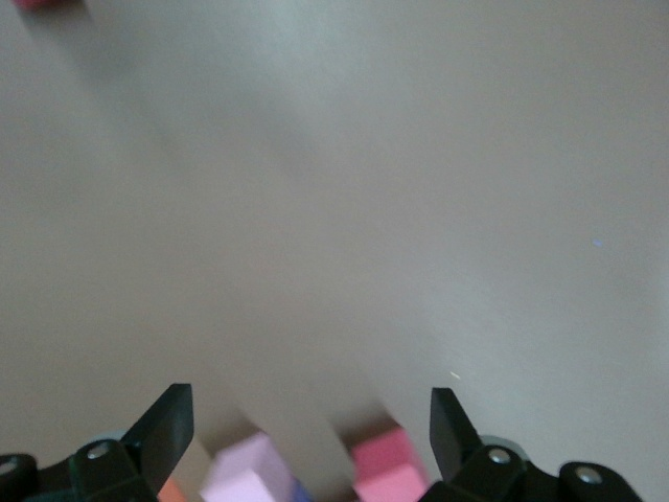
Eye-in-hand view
<question>how far away is the pink cube at column 243, row 472 from the surface at column 77, row 268
Not visible? Then just say not visible.</question>
<answer>approximately 10.4in</answer>
<question>distance from the surface at column 257, row 301 to the surface at column 42, row 258?</question>
<answer>approximately 8.8in</answer>
